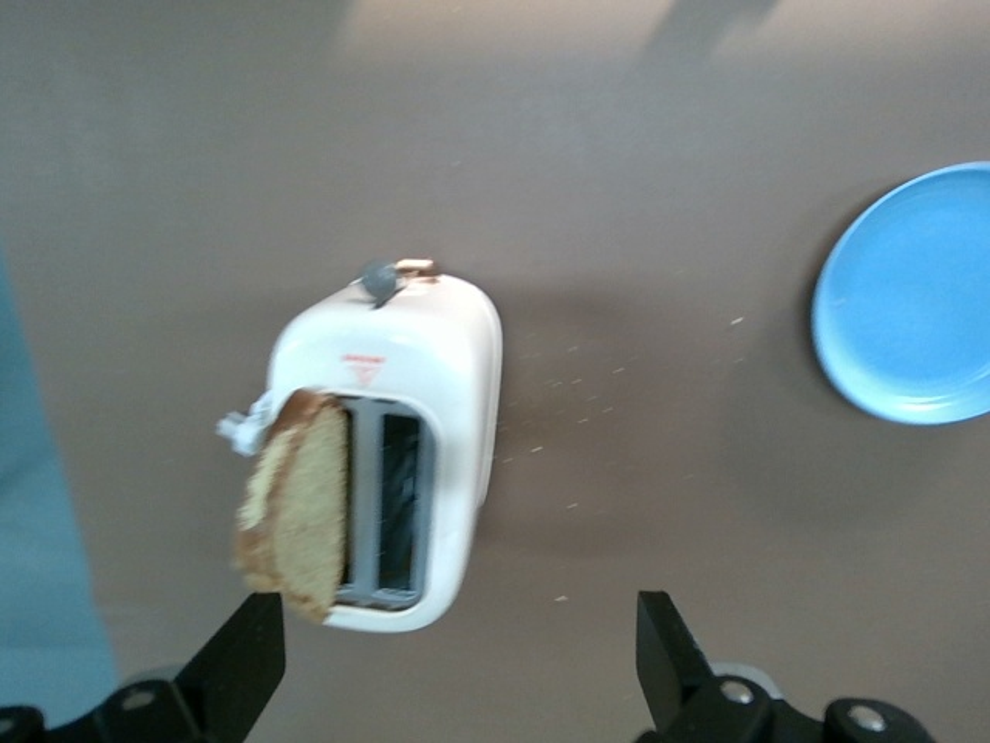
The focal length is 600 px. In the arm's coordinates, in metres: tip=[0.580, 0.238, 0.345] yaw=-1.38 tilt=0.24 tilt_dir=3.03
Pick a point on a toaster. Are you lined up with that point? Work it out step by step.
Toaster: at (450, 373)
Where the gripper would land: (517, 319)
Offset right in the picture ≈ -0.032 m
Offset up in the picture ≈ 0.005 m (measured in the arm's xy plane; from this camera angle, the point appears below the landing spot)
Picture right, in the arm's axes = (cos(yaw), sin(yaw)) = (cos(-1.38), sin(-1.38)) = (0.190, -0.982)
Picture up, in the arm's axes = (-sin(yaw), cos(yaw)) = (0.982, 0.190)
Move = offset right * picture right + offset up * picture up = -0.032 * (0.190, -0.982) + 0.005 * (0.982, 0.190) = (-0.001, 0.032) m
New position = tip + move = (0.580, 0.238) + (-0.001, 0.032) = (0.579, 0.270) m
Length of the move = sqrt((-0.001)^2 + 0.032^2) = 0.032 m
Lined up (within 0.02 m)? 0.032 >= 0.02, so no
